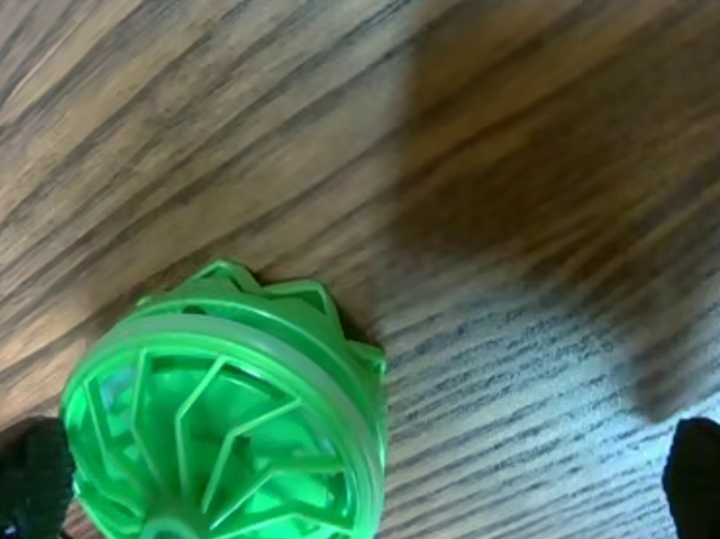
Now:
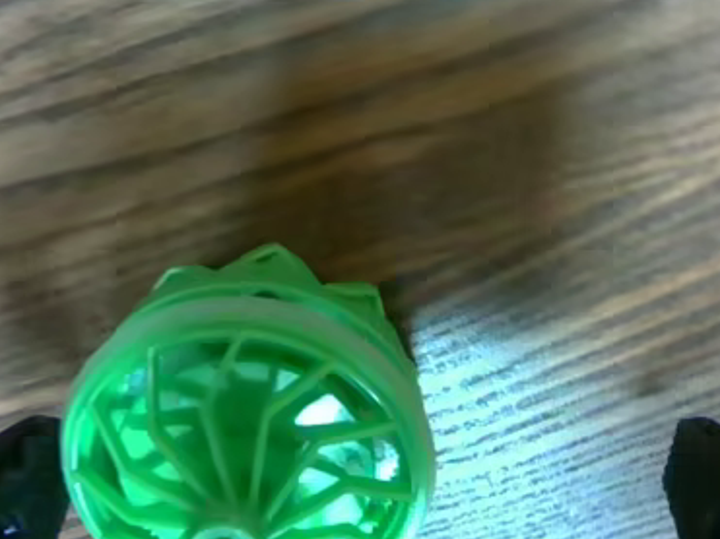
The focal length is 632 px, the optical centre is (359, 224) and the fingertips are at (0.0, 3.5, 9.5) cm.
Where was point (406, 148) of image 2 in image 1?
[508, 140]
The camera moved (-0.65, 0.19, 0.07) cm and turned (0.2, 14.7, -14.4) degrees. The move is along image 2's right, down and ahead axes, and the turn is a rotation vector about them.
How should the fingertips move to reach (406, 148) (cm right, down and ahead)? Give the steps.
Match in image 1: (508, 140)
Lens distortion: small
With the camera's turn undone = (508, 140) rotated by (-0.2, -14.7, 14.4) degrees = (360, 163)
Disparity in x = 360 − 406 = -46 px
Pixels from centre = 360 − 359 = 1 px
Depth = (focal length × move right − pixels from centre × move ahead) ÷ disparity = (632 × (-0.65) − 1 × 0.07) ÷ (-46) = (-410.8 − 0.07) ÷ (-46) = -410.87 ÷ (-46) = 8.9 cm
Right of the camera = (x − centre x) × depth ÷ focal length = (406 − 359) × 8.9 ÷ 632 = 0.7 cm
Down from the camera = (y − centre y) × depth ÷ focal length = (148 − 224) × 8.9 ÷ 632 = -1.1 cm
From the fingertips = (right, down, depth) − fingertips = (0.7, -1.1, 8.9) − (0.0, 3.5, 9.5) = (0.7, -4.6, -0.6) cm
If I closed now, would that point be between the fingertips? no
